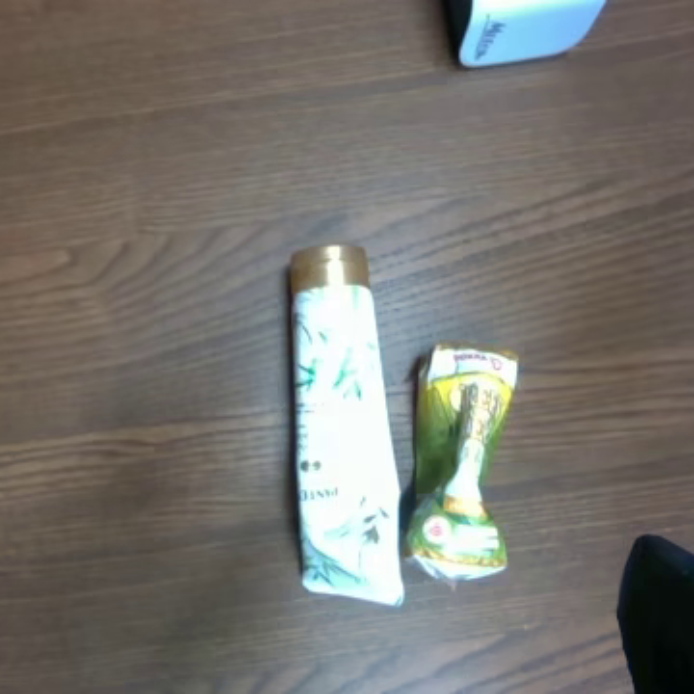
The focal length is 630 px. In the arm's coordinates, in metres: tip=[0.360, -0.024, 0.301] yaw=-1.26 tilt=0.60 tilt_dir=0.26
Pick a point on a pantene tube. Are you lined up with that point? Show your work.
Pantene tube: at (344, 446)
Where the gripper would land, going straight down: (261, 470)
Gap right in the image: about 0.046 m
Gap up in the image: about 0.017 m
Image right, in the arm's axes = (cos(yaw), sin(yaw)) = (cos(-1.26), sin(-1.26)) = (0.306, -0.952)
Image up, in the arm's axes = (-sin(yaw), cos(yaw)) = (0.952, 0.306)
Move = gap right * image right + gap up * image up = 0.046 * (0.306, -0.952) + 0.017 * (0.952, 0.306) = (0.030, -0.039) m
New position = tip + move = (0.360, -0.024) + (0.030, -0.039) = (0.390, -0.063) m
Length of the move = sqrt(0.030^2 + (-0.039)^2) = 0.049 m
Lined up (within 0.02 m)? 0.049 >= 0.02, so no
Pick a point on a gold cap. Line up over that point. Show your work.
Gold cap: at (326, 266)
Where the gripper would land, going straight down: (261, 470)
Gap right in the image: about 0.037 m
Gap up in the image: about 0.122 m
Image right, in the arm's axes = (cos(yaw), sin(yaw)) = (cos(-1.26), sin(-1.26)) = (0.306, -0.952)
Image up, in the arm's axes = (-sin(yaw), cos(yaw)) = (0.952, 0.306)
Move = gap right * image right + gap up * image up = 0.037 * (0.306, -0.952) + 0.122 * (0.952, 0.306) = (0.127, 0.002) m
New position = tip + move = (0.360, -0.024) + (0.127, 0.002) = (0.487, -0.022) m
Length of the move = sqrt(0.127^2 + 0.002^2) = 0.127 m
Already lined up (within 0.02 m)? 0.127 >= 0.02, so no
